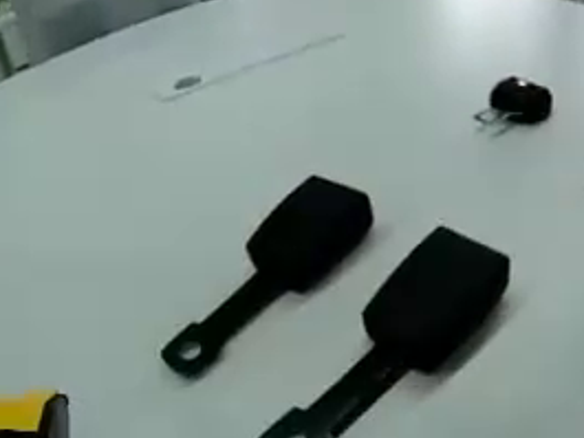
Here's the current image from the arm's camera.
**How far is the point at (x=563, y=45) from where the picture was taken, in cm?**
50

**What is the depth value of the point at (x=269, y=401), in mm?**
228

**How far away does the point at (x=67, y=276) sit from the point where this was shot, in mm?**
329

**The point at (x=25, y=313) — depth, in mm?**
304

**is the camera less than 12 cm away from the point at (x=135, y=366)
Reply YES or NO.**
NO

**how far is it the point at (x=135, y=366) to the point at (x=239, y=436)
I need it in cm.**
8

